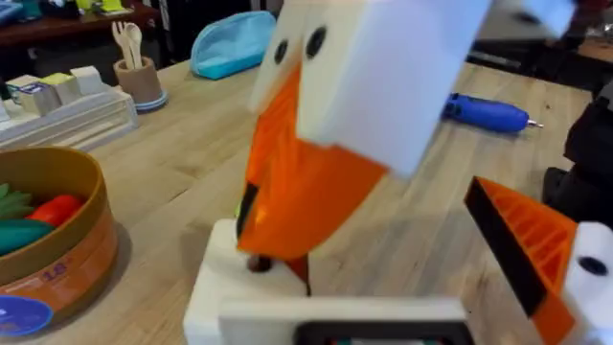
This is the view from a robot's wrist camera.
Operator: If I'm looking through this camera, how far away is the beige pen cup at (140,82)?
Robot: 542 mm
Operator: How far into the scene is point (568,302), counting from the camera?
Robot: 85 mm
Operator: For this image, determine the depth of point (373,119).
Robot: 95 mm
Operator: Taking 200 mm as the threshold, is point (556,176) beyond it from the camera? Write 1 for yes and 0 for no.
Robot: 1
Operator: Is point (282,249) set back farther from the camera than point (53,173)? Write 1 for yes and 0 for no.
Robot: 0
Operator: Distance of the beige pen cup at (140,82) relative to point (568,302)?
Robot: 584 mm
